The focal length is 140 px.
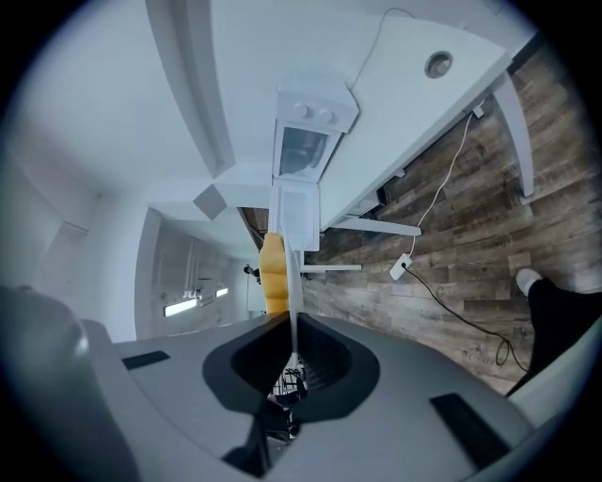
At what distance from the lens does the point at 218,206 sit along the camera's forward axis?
1192 mm

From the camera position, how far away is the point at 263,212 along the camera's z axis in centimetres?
188.0

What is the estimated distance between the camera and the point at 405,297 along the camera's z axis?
0.911 m

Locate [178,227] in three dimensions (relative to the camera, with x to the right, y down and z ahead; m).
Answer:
(-2.193, -0.258, 2.076)

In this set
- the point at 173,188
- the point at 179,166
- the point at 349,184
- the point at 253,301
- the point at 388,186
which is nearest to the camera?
the point at 349,184

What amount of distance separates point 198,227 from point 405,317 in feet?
9.559

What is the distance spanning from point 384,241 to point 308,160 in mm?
1021

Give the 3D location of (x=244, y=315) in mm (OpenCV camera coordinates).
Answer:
(-2116, 2770, 4755)

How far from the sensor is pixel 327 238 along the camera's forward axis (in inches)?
98.81

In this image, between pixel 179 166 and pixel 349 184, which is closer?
pixel 349 184

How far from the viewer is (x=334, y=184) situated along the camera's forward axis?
0.559 m

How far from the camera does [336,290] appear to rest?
206.0 centimetres

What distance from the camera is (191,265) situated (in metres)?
2.667

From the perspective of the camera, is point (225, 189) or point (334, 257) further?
point (334, 257)

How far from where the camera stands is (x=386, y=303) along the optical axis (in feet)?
3.620

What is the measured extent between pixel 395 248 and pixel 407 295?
393mm

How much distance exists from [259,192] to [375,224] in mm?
876

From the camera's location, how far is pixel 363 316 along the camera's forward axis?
4.514 feet

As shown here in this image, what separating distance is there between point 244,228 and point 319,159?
179.5cm

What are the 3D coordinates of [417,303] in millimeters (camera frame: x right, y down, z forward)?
(835, 444, 804)

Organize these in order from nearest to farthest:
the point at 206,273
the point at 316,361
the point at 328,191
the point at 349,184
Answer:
the point at 316,361
the point at 349,184
the point at 328,191
the point at 206,273

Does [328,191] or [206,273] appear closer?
[328,191]

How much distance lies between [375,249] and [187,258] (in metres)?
3.582
